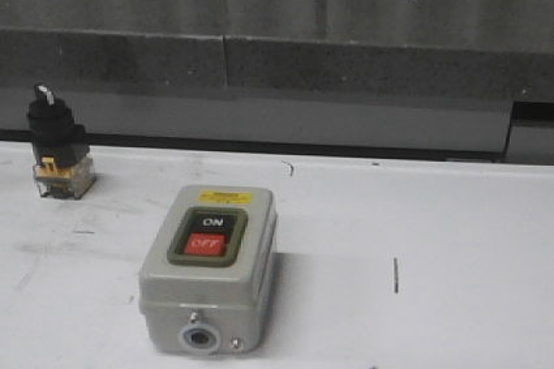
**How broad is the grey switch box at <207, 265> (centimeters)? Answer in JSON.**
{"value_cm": 6.8}

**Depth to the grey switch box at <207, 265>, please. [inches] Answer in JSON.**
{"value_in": 12.1}

